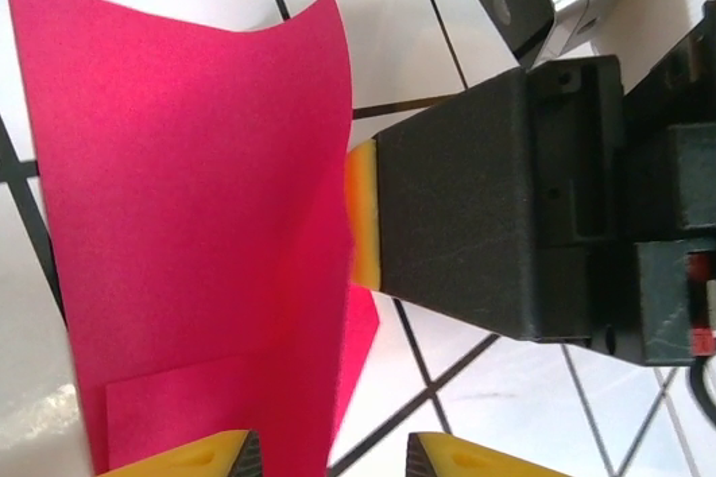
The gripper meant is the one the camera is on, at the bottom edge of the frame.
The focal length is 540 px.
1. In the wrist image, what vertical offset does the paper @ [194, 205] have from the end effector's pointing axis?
Up 23 mm.
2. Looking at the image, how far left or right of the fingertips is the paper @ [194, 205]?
Left 36 mm.
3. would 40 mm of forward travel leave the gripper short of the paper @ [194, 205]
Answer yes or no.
Yes.
